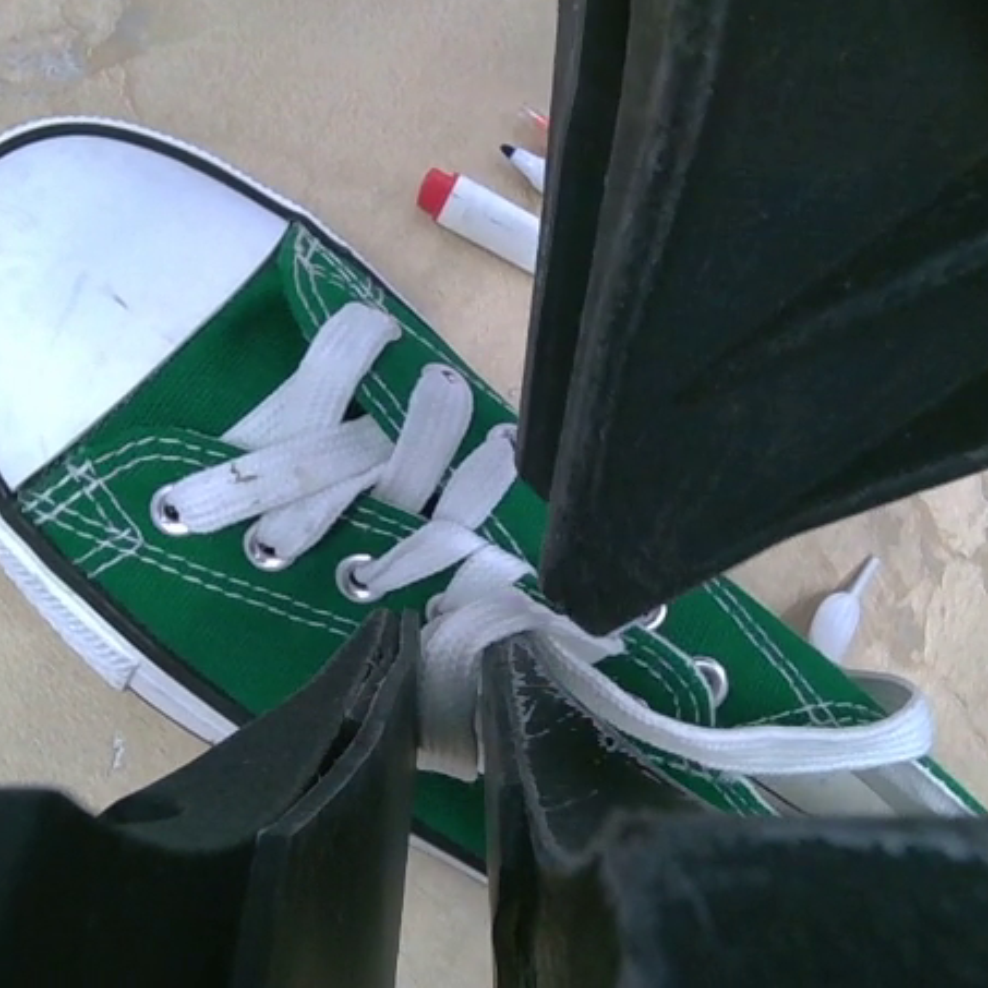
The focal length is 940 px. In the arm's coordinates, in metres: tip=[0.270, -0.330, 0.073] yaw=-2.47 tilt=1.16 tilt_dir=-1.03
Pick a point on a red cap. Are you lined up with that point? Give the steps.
Red cap: pixel (435, 186)
Where the gripper would land, going straight down: (449, 632)
Gap right in the picture: about 0.006 m
Gap up in the picture: about 0.112 m
Picture right, in the arm's axes = (cos(yaw), sin(yaw)) = (cos(-2.47), sin(-2.47)) = (-0.783, -0.622)
Picture up, in the arm's axes = (-sin(yaw), cos(yaw)) = (0.622, -0.783)
Move = gap right * picture right + gap up * picture up = 0.006 * (-0.783, -0.622) + 0.112 * (0.622, -0.783) = (0.065, -0.091) m
New position = tip + move = (0.270, -0.330) + (0.065, -0.091) = (0.335, -0.421) m
Distance to move = sqrt(0.065^2 + (-0.091)^2) = 0.112 m
Lined up (within 0.02 m)? 0.112 >= 0.02, so no
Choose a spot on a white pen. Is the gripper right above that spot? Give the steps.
White pen: pixel (520, 160)
Where the gripper would land, going straight down: (449, 632)
Gap right in the picture: about 0.029 m
Gap up in the picture: about 0.126 m
Picture right, in the arm's axes = (cos(yaw), sin(yaw)) = (cos(-2.47), sin(-2.47)) = (-0.783, -0.622)
Picture up, in the arm's axes = (-sin(yaw), cos(yaw)) = (0.622, -0.783)
Move = gap right * picture right + gap up * picture up = 0.029 * (-0.783, -0.622) + 0.126 * (0.622, -0.783) = (0.056, -0.117) m
New position = tip + move = (0.270, -0.330) + (0.056, -0.117) = (0.326, -0.447) m
Distance to move = sqrt(0.056^2 + (-0.117)^2) = 0.130 m
Lined up (within 0.02 m)? 0.130 >= 0.02, so no
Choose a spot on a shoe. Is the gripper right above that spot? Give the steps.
Shoe: pixel (223, 441)
Where the gripper would land, going straight down: (449, 632)
Gap right in the picture: about -0.036 m
Gap up in the picture: about 0.033 m
Picture right, in the arm's axes = (cos(yaw), sin(yaw)) = (cos(-2.47), sin(-2.47)) = (-0.783, -0.622)
Picture up, in the arm's axes = (-sin(yaw), cos(yaw)) = (0.622, -0.783)
Move = gap right * picture right + gap up * picture up = -0.036 * (-0.783, -0.622) + 0.033 * (0.622, -0.783) = (0.049, -0.003) m
New position = tip + move = (0.270, -0.330) + (0.049, -0.003) = (0.319, -0.333) m
Distance to move = sqrt(0.049^2 + (-0.003)^2) = 0.049 m
Lined up (within 0.02 m)? 0.049 >= 0.02, so no
